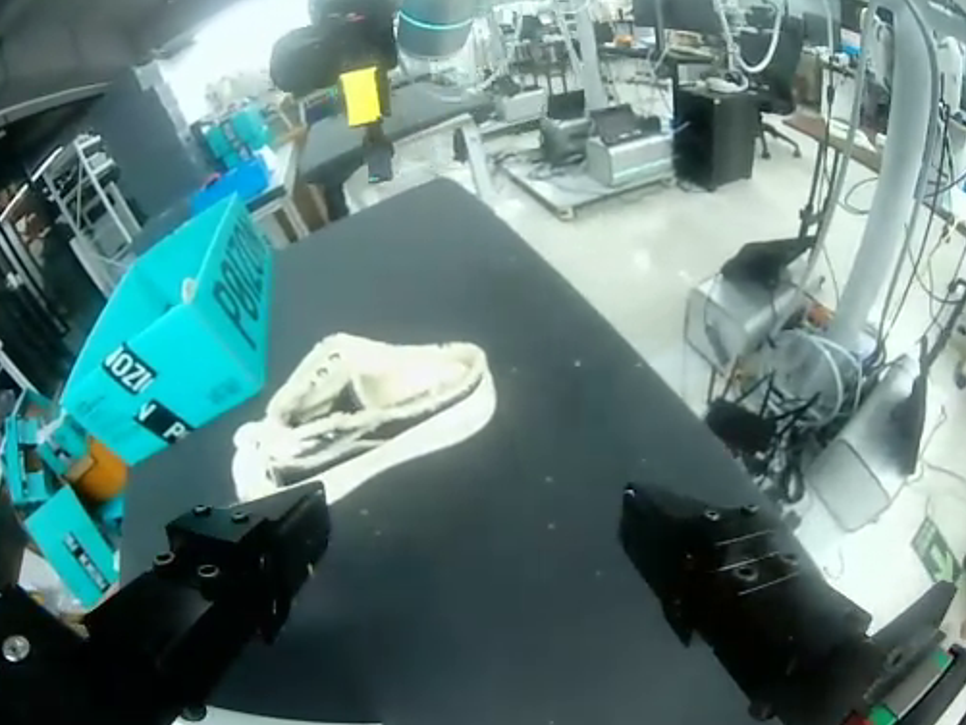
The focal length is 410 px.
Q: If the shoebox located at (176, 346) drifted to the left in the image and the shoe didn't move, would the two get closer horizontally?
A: no
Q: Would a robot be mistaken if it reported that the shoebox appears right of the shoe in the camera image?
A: yes
